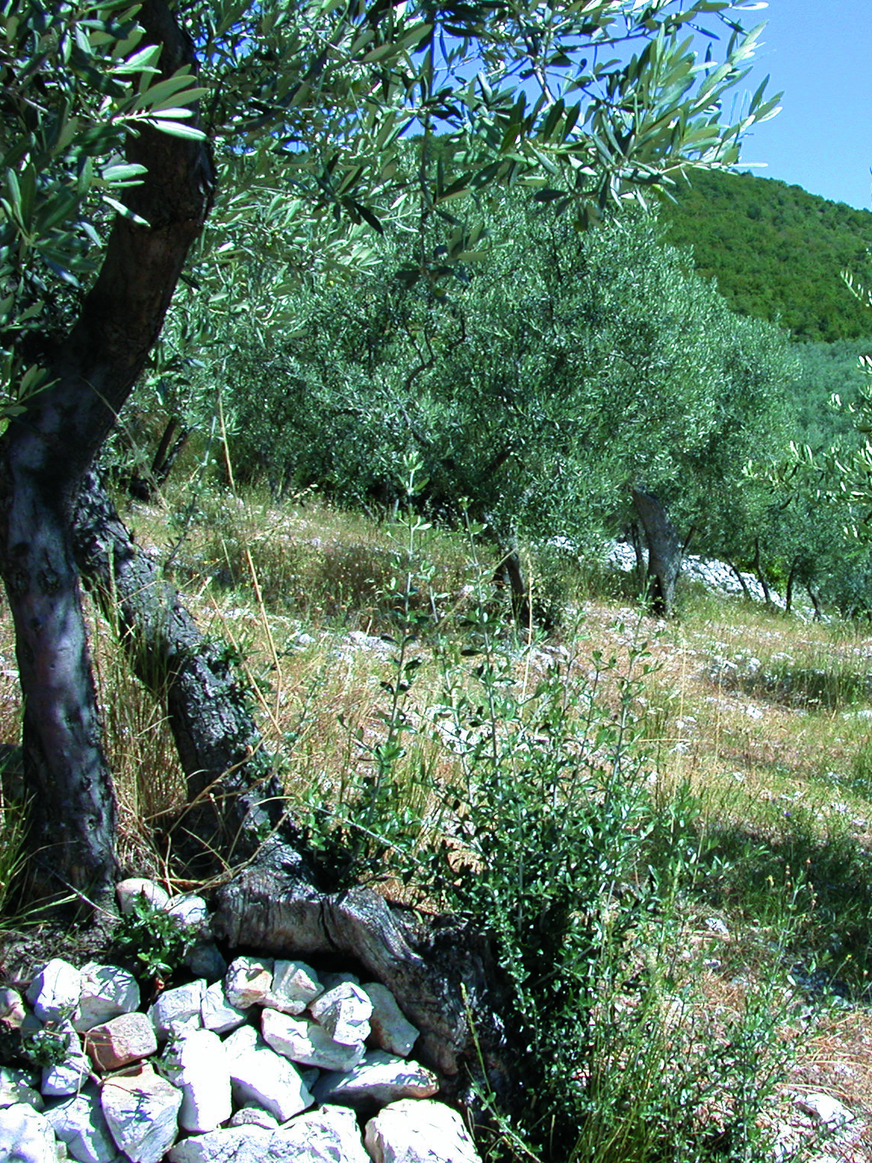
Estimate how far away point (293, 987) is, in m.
2.80
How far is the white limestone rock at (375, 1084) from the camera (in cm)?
270.3
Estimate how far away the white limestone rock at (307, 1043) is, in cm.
272.7
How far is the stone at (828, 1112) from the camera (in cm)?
307.2
